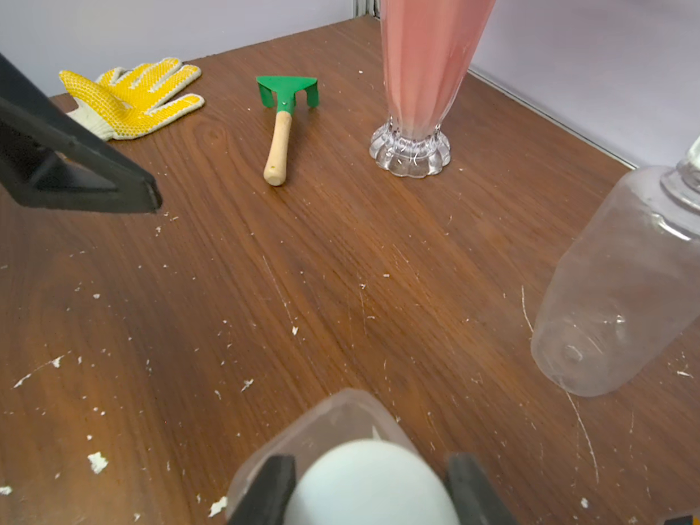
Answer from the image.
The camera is 26.6 centimetres above the work surface.
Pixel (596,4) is 12.7 centimetres above the work surface.
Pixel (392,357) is 0.0 centimetres above the work surface.
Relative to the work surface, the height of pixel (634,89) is 6.9 centimetres.
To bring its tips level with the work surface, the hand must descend 16.1 centimetres.
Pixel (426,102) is 7.9 centimetres above the work surface.
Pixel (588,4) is 12.4 centimetres above the work surface.
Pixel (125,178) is 18.0 centimetres above the work surface.
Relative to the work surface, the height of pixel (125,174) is 18.1 centimetres.
